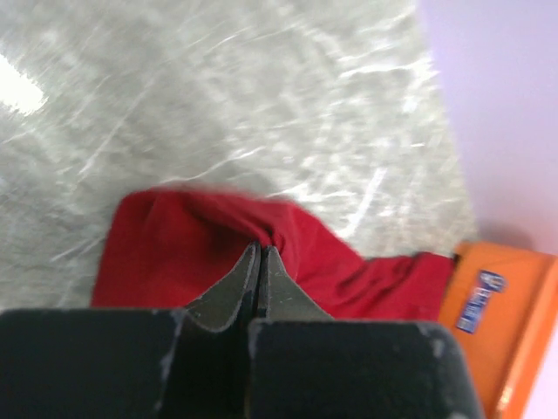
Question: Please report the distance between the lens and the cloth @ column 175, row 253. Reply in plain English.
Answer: I'd estimate 10.2 in.

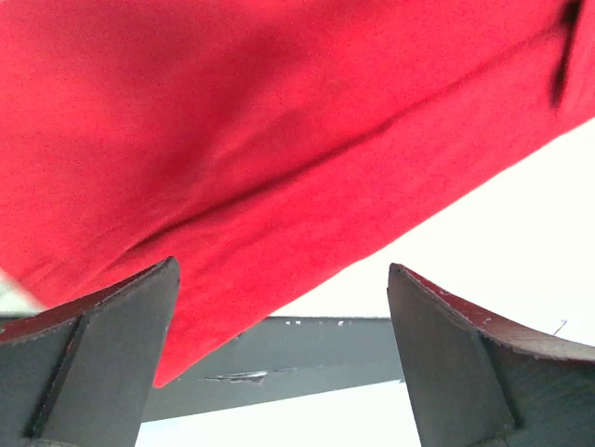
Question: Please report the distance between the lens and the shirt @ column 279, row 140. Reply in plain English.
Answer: I'd estimate 8.5 in.

